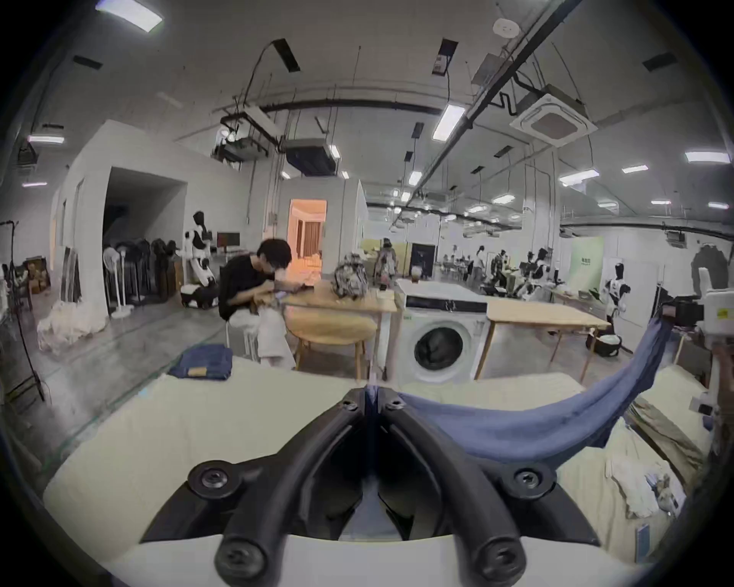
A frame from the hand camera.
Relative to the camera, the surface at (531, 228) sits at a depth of 5.20 metres.
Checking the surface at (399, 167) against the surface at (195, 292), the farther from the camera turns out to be the surface at (399, 167).
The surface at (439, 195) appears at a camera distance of 7.60 metres.
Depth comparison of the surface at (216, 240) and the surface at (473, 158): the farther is the surface at (473, 158).
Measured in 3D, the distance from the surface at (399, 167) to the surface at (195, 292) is 7.75 metres.
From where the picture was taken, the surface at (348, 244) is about 6.21 metres away.
